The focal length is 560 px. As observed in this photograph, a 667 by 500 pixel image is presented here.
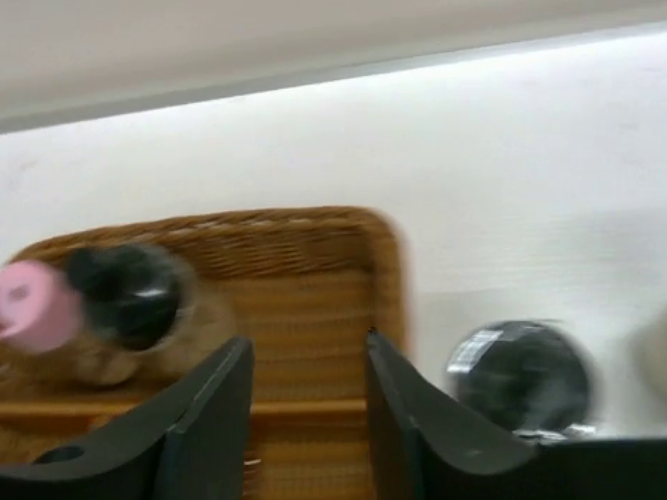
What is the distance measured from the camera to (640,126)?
1.353ft

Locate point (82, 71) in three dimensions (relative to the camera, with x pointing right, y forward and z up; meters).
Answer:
(-0.236, 0.522, 0.168)

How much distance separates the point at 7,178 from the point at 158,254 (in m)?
0.318

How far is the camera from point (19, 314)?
1.012 ft

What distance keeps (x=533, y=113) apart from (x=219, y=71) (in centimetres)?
28.0

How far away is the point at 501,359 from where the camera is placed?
0.246 meters

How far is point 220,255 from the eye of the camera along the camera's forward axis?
1.293 feet

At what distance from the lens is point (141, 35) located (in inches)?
18.90

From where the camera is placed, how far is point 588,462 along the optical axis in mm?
33

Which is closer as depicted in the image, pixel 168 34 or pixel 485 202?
pixel 485 202

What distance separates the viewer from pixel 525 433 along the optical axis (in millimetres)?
231

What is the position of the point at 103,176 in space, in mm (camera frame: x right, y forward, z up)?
(-209, 503, 66)

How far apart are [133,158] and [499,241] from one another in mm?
330

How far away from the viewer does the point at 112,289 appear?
0.925ft

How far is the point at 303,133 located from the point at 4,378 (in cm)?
29.4

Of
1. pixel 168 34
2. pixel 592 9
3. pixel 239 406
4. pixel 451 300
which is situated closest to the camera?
pixel 239 406

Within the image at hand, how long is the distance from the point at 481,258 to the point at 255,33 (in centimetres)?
26.8

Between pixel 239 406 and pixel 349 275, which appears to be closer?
pixel 239 406

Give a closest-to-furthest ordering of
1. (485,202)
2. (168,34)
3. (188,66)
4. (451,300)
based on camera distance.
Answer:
(451,300), (485,202), (168,34), (188,66)

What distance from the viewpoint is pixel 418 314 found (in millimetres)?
380

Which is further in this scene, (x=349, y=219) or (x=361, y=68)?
(x=361, y=68)

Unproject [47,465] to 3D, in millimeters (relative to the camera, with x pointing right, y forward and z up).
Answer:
(-32, 60, -24)

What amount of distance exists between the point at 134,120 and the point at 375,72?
23.1 centimetres
